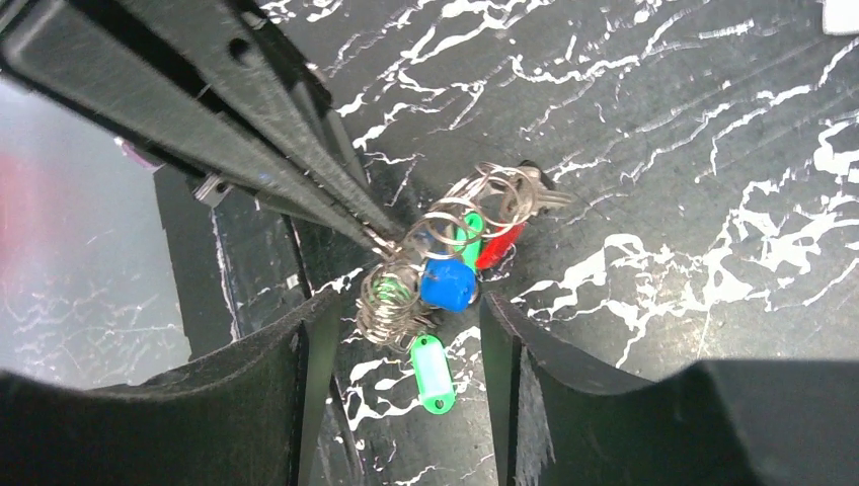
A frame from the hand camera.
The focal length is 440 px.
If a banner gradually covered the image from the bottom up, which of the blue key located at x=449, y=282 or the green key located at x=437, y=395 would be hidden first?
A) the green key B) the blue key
A
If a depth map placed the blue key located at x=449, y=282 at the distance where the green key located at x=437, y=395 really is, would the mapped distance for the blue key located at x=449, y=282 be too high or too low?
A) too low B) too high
B
